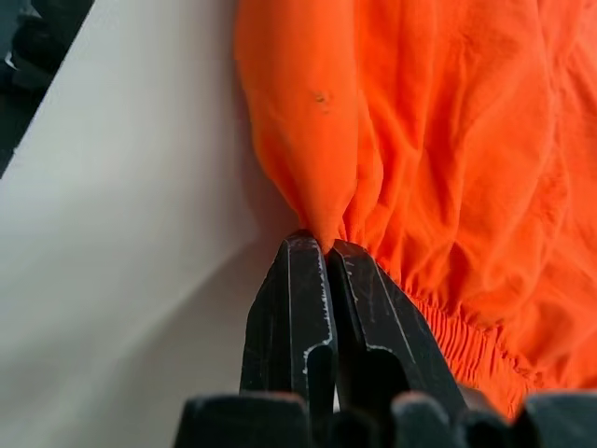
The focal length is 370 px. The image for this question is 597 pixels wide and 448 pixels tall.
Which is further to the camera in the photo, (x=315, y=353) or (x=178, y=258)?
(x=178, y=258)

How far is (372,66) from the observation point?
0.104m

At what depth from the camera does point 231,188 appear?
111 mm

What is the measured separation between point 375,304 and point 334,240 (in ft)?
0.069

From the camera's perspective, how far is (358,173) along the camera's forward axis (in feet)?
0.320

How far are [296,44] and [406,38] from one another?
43mm

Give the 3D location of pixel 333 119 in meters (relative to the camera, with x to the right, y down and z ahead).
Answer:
(0.009, -0.023, 0.082)

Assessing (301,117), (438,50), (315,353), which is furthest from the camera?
(438,50)

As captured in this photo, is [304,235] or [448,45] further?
[448,45]

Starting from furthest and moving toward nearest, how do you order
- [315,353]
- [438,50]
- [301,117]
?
1. [438,50]
2. [301,117]
3. [315,353]

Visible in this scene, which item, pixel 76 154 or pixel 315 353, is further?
pixel 76 154

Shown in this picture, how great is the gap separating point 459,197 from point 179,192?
8.5cm

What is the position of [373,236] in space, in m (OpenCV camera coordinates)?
(0.022, 0.004, 0.104)

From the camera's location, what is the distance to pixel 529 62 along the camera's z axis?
0.125m

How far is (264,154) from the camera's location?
0.089 metres

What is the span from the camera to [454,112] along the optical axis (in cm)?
11.5

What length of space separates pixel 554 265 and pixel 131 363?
154 millimetres

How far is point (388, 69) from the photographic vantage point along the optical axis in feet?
0.343

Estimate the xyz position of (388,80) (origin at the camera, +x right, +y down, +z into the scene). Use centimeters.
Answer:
(2.7, -4.1, 10.5)

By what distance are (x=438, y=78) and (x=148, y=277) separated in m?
0.105

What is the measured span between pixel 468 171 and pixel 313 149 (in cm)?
6.4

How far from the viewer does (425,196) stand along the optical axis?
0.372 feet

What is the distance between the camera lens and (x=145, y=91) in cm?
10.3
